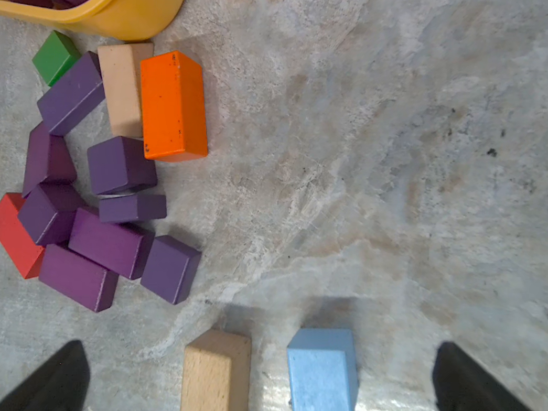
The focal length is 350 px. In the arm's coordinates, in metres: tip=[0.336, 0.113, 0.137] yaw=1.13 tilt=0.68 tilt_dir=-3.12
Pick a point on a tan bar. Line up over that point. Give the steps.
Tan bar: pixel (214, 396)
Spot straight below the gripper: (342, 279)
Gap right in the image ~ -0.070 m
Gap up in the image ~ -0.061 m
Image right, in the arm's axes = (cos(yaw), sin(yaw)) = (cos(1.13), sin(1.13)) = (0.427, 0.904)
Image up, in the arm's axes = (-sin(yaw), cos(yaw)) = (-0.904, 0.427)
Move = gap right * image right + gap up * image up = -0.070 * (0.427, 0.904) + (-0.061) * (-0.904, 0.427) = (0.025, -0.089) m
Target = tip + move = (0.336, 0.113) + (0.025, -0.089) = (0.361, 0.024) m
Length of the move = sqrt(0.025**2 + (-0.089)**2) = 0.092 m
Lined up before the move (within 0.02 m)? 0.092 >= 0.02, so no
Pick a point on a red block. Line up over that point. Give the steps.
Red block: pixel (11, 233)
Spot straight below the gripper: (342, 279)
Gap right in the image ~ -0.260 m
Gap up in the image ~ 0.019 m
Image right, in the arm's axes = (cos(yaw), sin(yaw)) = (cos(1.13), sin(1.13)) = (0.427, 0.904)
Image up, in the arm's axes = (-sin(yaw), cos(yaw)) = (-0.904, 0.427)
Move = gap right * image right + gap up * image up = -0.260 * (0.427, 0.904) + 0.019 * (-0.904, 0.427) = (-0.128, -0.227) m
Target = tip + move = (0.336, 0.113) + (-0.128, -0.227) = (0.208, -0.114) m
Length of the move = sqrt((-0.128)**2 + (-0.227)**2) = 0.261 m
Lined up before the move (within 0.02 m)? 0.261 >= 0.02, so no
